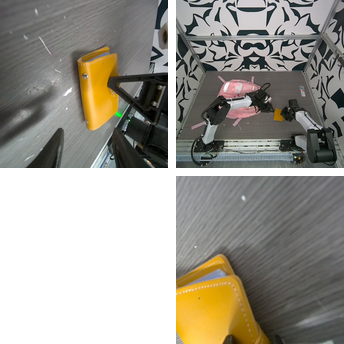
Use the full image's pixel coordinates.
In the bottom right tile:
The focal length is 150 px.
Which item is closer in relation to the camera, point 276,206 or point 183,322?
point 276,206

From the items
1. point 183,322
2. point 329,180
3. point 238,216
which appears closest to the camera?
point 329,180

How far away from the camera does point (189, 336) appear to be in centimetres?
11.1

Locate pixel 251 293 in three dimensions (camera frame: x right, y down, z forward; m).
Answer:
(-0.005, 0.019, 0.094)

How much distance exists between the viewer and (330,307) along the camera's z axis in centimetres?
7.6

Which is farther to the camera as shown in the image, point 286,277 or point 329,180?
point 286,277

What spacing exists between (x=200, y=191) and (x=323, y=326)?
95 millimetres

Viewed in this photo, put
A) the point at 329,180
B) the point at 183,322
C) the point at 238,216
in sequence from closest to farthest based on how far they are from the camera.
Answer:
the point at 329,180 → the point at 238,216 → the point at 183,322

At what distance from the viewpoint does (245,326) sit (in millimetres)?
80

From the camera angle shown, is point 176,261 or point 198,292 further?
point 176,261

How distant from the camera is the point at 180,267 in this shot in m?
0.112

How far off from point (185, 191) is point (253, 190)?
0.043 m

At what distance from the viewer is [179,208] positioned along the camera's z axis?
0.298 ft

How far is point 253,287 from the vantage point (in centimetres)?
9.1

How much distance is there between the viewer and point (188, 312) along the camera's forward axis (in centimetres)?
9.9

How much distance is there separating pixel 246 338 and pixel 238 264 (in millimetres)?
38

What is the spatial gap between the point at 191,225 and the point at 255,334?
7.1cm

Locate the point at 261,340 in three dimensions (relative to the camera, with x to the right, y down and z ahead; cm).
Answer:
(0.1, 3.9, 8.0)

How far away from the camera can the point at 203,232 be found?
0.090m

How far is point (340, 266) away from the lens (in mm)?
67

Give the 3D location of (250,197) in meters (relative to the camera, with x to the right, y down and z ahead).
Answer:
(-0.005, -0.028, 0.071)
